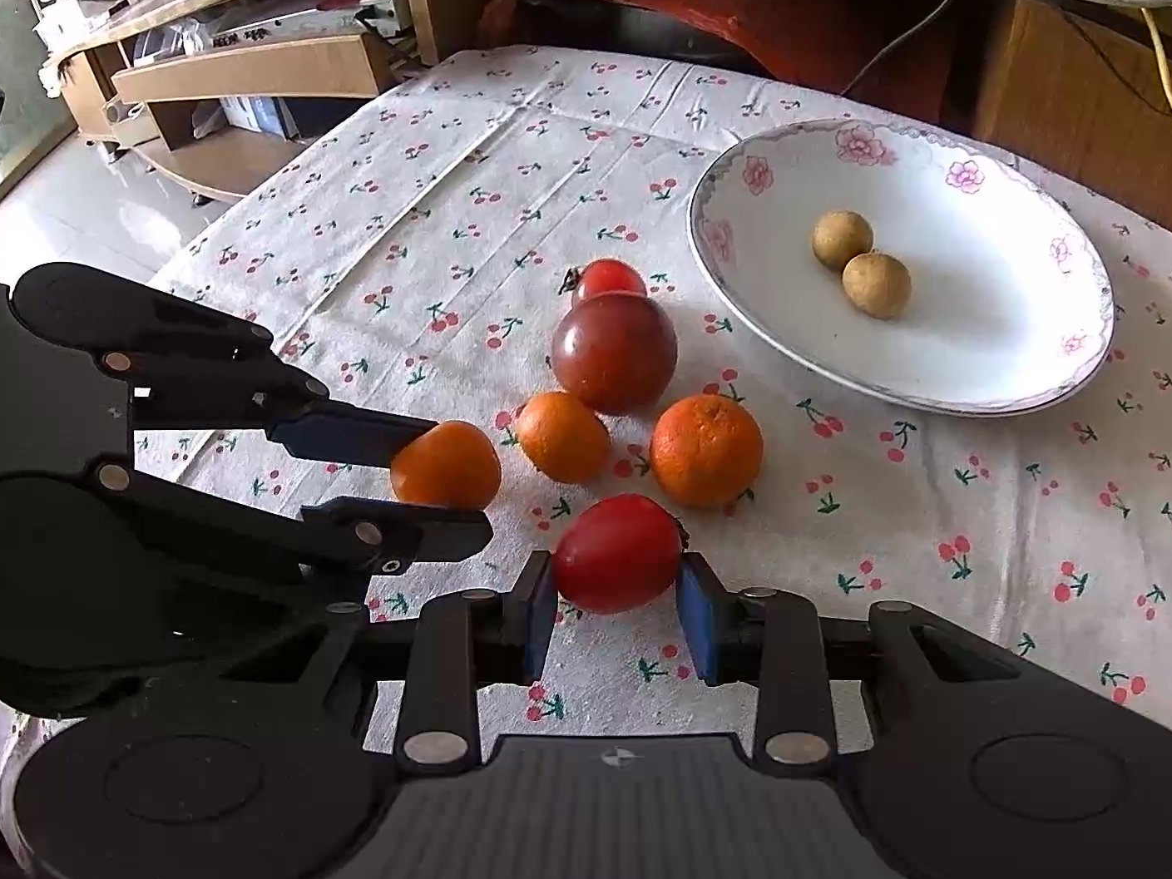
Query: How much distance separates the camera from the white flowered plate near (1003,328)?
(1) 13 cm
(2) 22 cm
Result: 2
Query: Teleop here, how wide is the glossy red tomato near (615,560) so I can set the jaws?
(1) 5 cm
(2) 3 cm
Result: 2
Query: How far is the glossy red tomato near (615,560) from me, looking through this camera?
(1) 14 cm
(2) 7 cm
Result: 1
